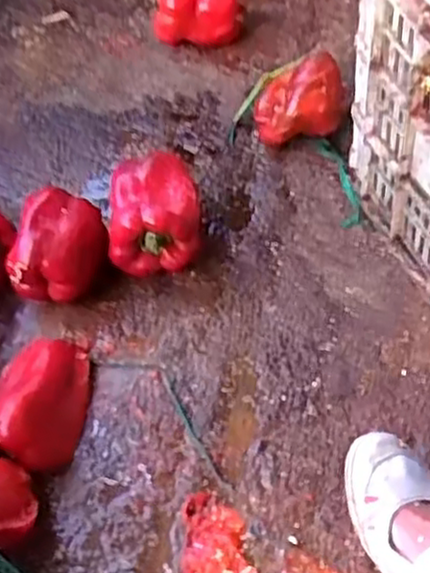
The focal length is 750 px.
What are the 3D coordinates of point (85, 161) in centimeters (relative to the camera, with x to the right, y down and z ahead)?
(-14.1, -13.4, 90.7)

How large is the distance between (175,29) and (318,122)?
233 mm

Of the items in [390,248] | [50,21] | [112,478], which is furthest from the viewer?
[50,21]

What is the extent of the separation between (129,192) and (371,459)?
0.35m

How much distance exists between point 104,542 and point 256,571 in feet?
0.45

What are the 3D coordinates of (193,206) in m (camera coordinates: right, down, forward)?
(-0.019, -0.077, 0.785)

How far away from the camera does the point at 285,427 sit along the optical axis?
0.69 meters

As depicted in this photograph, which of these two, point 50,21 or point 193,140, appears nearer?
point 193,140

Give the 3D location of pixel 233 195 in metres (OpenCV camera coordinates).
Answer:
(0.023, -0.099, 0.874)

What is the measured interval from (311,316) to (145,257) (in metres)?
0.18

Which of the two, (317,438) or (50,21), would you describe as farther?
(50,21)

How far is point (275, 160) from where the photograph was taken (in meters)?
0.89

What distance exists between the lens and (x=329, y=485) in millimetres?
649

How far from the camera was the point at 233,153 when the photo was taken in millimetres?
907

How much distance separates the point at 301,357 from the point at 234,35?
1.466 ft

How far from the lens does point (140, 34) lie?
1.01m

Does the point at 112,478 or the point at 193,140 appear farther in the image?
the point at 193,140

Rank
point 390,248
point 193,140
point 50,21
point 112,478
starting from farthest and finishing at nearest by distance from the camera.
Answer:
point 50,21 → point 193,140 → point 390,248 → point 112,478

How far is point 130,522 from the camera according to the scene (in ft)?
2.12

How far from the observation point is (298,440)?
0.68 meters

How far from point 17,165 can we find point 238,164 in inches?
9.77

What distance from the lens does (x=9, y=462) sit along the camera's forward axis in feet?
2.14

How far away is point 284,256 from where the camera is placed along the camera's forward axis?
814 millimetres
